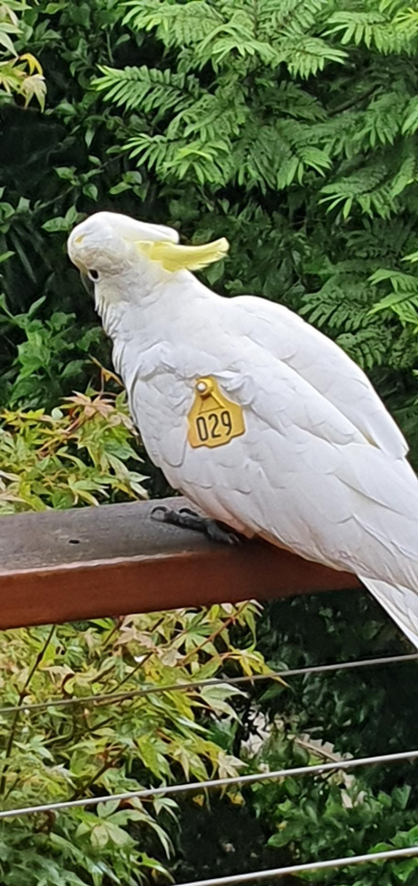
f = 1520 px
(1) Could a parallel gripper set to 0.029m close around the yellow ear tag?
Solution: Nope.
